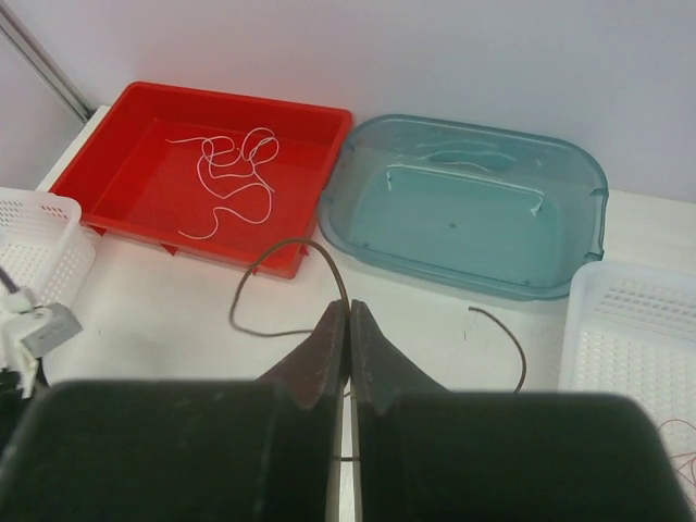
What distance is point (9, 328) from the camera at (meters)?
0.340 m
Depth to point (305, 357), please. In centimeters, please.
9.3 cm
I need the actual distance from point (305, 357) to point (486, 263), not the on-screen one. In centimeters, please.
56.4 cm
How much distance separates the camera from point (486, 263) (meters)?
0.619 m
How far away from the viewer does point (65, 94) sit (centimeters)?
85.8 cm
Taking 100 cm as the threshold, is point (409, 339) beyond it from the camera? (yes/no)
no
